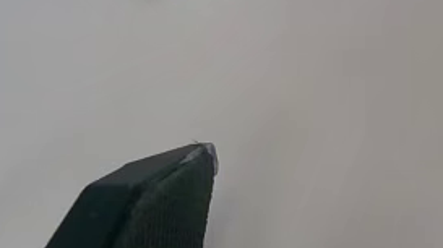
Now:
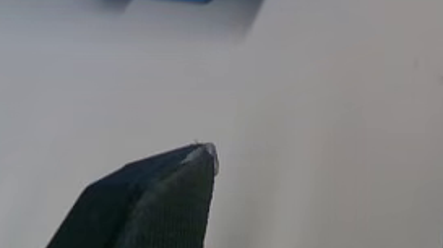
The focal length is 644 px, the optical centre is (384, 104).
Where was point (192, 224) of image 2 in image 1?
on the gripper
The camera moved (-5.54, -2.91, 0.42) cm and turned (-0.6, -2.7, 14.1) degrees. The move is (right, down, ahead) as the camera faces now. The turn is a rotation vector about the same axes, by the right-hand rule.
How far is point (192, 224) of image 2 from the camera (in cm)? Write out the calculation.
In image 1: it moves with the camera, so can't triangulate
Depth by eye ≈ 9.1 cm
